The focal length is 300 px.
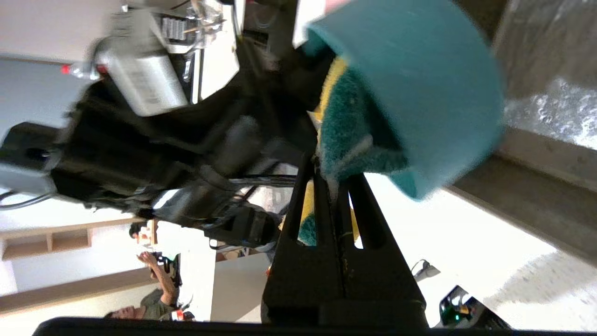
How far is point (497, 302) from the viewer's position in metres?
0.32

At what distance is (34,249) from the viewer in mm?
3843

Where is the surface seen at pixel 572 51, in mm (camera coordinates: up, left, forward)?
(162, -372, 411)

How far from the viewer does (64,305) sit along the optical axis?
2.80 m

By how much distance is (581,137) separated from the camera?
40.4 centimetres

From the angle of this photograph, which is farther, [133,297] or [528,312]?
[133,297]

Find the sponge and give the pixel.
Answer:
[350, 140]

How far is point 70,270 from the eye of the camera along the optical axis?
3.96 m

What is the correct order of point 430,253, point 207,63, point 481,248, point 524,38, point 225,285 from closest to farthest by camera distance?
1. point 481,248
2. point 430,253
3. point 524,38
4. point 207,63
5. point 225,285

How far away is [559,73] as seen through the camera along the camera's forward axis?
16.58 inches

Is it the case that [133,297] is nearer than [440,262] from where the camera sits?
No

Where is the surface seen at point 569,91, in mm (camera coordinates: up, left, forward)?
(108, -371, 413)

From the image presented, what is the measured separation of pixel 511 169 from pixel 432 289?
766 millimetres

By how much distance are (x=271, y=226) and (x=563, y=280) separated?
0.43m

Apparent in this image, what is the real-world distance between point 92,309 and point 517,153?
367.0 cm

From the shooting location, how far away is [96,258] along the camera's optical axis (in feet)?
13.63

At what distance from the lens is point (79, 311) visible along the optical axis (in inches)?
111.31

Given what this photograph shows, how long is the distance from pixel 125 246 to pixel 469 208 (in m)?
5.04
